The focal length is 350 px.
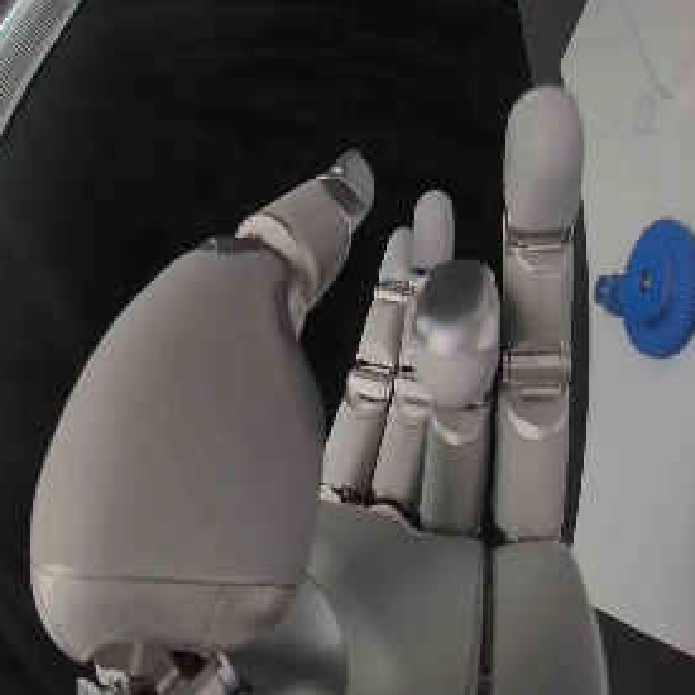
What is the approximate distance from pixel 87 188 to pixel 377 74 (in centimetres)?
81.8

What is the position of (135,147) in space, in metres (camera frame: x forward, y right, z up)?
(0.741, -0.560, 0.422)

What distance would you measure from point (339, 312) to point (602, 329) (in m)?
0.465

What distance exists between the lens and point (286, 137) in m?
0.710

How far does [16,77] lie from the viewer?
820 mm

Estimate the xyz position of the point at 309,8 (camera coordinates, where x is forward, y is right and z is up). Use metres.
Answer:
(0.789, -0.087, 0.769)

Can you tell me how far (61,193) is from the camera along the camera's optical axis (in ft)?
2.421

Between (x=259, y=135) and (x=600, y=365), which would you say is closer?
(x=600, y=365)

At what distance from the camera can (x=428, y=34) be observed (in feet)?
2.457

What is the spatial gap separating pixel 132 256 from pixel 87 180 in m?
0.311

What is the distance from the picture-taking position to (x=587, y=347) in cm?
23.3

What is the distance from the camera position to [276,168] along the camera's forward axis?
2.288 feet

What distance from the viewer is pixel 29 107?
33.25 inches

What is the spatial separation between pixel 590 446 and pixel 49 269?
43.41 inches

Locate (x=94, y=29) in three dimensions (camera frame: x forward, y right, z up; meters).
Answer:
(0.894, -0.996, 1.019)

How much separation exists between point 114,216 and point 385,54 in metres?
0.761

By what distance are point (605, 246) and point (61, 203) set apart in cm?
116.0

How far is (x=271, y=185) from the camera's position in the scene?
688mm

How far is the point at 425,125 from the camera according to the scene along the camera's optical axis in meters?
0.696

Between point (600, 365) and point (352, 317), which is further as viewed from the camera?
point (352, 317)

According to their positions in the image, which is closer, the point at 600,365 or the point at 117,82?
the point at 600,365
